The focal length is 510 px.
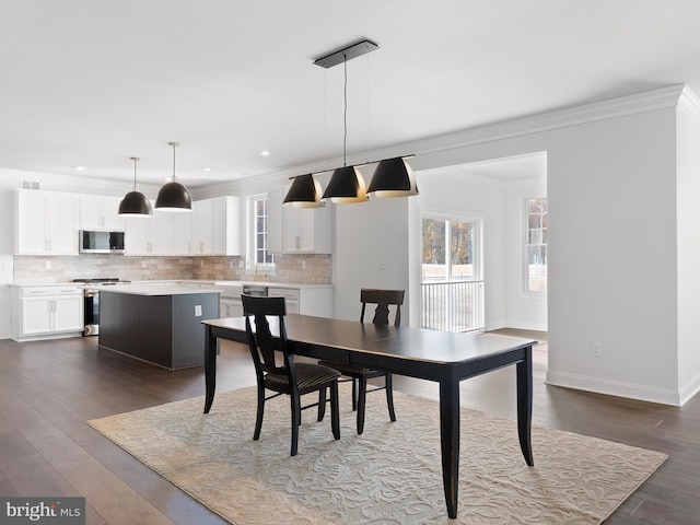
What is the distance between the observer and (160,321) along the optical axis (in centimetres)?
579

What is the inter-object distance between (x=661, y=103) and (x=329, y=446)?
12.7ft

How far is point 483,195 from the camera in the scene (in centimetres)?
838

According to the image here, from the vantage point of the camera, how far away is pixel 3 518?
7.89 ft

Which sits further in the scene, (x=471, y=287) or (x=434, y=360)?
(x=471, y=287)

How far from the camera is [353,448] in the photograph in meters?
3.26

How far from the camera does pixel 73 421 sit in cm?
379

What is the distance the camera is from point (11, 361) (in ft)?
19.6

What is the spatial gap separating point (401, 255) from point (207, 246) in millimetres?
4223

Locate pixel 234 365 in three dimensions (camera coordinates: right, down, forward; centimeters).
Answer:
(-132, 118, 579)

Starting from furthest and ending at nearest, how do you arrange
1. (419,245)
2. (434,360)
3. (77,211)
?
(77,211)
(419,245)
(434,360)

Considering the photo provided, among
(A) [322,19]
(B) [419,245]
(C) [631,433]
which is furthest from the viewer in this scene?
(B) [419,245]

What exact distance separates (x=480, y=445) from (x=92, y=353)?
5.23 meters

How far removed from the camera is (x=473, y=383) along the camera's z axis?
5.02m

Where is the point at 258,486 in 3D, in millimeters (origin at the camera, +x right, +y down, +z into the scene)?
(-493, 1207, 2729)

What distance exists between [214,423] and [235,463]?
78 cm

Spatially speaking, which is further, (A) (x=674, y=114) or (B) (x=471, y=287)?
(B) (x=471, y=287)

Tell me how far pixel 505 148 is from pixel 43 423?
15.8ft

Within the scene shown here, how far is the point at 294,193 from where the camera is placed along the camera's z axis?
3760 millimetres

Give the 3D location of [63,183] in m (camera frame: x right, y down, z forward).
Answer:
(-4.75, -1.32, 8.39)

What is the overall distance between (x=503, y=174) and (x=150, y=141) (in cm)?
526

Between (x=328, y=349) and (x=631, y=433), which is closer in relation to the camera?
(x=328, y=349)

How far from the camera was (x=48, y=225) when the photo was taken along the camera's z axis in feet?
25.7
